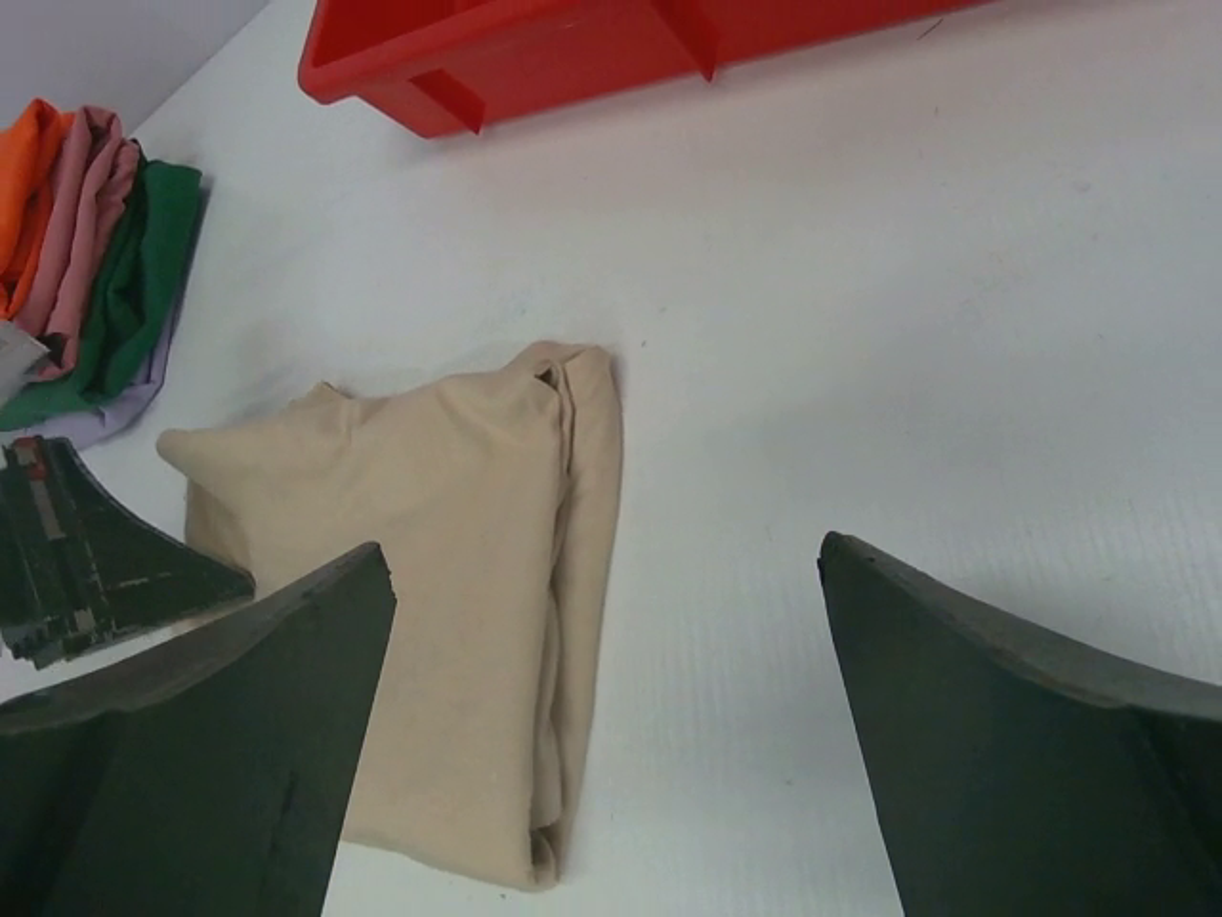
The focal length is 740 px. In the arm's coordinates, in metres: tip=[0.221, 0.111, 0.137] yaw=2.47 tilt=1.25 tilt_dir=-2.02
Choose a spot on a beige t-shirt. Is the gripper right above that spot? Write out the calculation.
Beige t-shirt: pixel (440, 574)
Where the gripper would land: (822, 617)
Offset right in the picture ≈ -0.179 m
Offset up in the picture ≈ 0.032 m
Picture right, in the arm's axes = (cos(yaw), sin(yaw)) = (cos(2.47), sin(2.47)) = (-0.783, 0.622)
Picture up, in the arm's axes = (-sin(yaw), cos(yaw)) = (-0.622, -0.783)
Move = offset right × picture right + offset up × picture up = -0.179 × (-0.783, 0.622) + 0.032 × (-0.622, -0.783) = (0.120, -0.136) m
Target = tip + move = (0.221, 0.111) + (0.120, -0.136) = (0.341, -0.025) m
Length of the move = √(0.120² + (-0.136)²) = 0.181 m
Lined up (within 0.02 m)? 0.181 ≥ 0.02, so no
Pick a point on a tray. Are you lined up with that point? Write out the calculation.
Tray: pixel (573, 58)
Where the gripper would land: (822, 617)
Offset right in the picture ≈ -0.077 m
Offset up in the picture ≈ 0.252 m
Picture right, in the arm's axes = (cos(yaw), sin(yaw)) = (cos(2.47), sin(2.47)) = (-0.783, 0.622)
Picture up, in the arm's axes = (-sin(yaw), cos(yaw)) = (-0.622, -0.783)
Move = offset right × picture right + offset up × picture up = -0.077 × (-0.783, 0.622) + 0.252 × (-0.622, -0.783) = (-0.096, -0.245) m
Target = tip + move = (0.221, 0.111) + (-0.096, -0.245) = (0.125, -0.134) m
Length of the move = √((-0.096)² + (-0.245)²) = 0.263 m
Lined up (within 0.02 m)? 0.263 ≥ 0.02, so no
